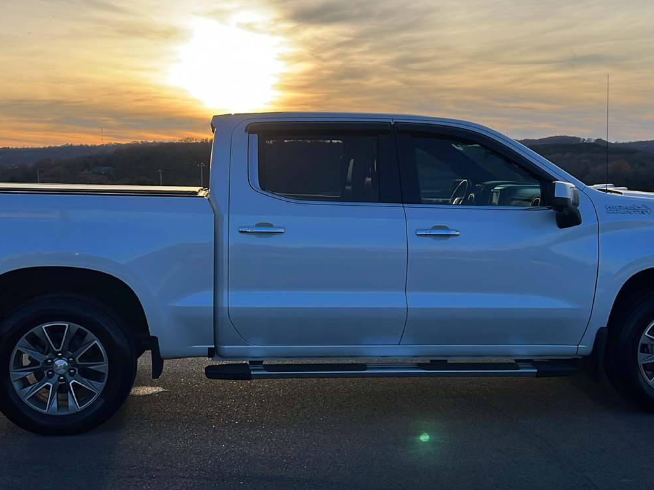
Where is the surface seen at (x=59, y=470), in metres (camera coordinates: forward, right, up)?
(4.16, -1.49, -1.25)

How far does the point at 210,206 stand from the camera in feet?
15.6

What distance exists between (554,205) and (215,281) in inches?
89.3

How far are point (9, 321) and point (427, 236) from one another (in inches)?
105

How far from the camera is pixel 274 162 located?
195 inches

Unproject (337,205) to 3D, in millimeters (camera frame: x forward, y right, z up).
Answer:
(4822, 69, 256)

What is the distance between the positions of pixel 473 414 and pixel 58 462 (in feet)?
8.84

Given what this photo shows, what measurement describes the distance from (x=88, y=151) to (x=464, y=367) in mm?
55410

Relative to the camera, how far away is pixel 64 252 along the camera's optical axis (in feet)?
15.2

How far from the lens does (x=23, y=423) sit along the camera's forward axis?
15.4 feet

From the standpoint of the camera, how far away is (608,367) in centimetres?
519

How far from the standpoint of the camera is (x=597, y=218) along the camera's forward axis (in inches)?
197

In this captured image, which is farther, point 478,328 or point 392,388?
point 392,388

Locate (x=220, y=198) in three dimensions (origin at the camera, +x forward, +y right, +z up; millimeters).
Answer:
(4780, -682, 295)

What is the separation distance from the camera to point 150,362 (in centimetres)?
667

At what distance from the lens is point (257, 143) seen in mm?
4963

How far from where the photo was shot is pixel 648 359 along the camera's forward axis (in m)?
5.11

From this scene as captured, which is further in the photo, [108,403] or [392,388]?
[392,388]

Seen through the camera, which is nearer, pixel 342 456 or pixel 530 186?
pixel 342 456

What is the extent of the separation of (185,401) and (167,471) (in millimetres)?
1344

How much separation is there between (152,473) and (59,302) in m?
1.31
